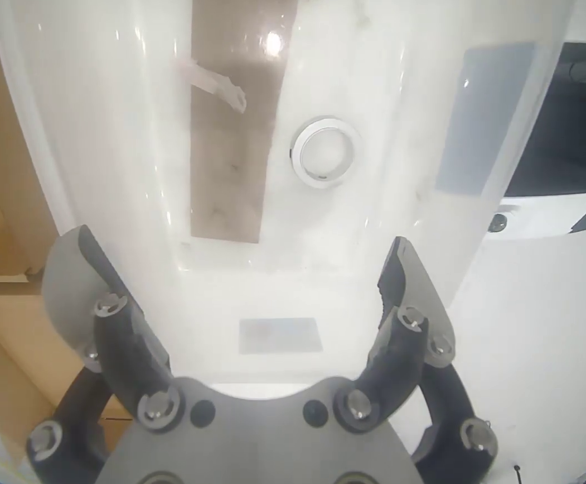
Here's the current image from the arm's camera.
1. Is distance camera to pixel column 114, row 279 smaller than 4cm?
no
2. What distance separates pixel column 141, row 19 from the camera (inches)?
5.6
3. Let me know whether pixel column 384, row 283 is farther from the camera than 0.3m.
no
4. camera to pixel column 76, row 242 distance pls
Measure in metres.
0.084
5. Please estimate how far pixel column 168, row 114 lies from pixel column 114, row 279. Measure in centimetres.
13.7
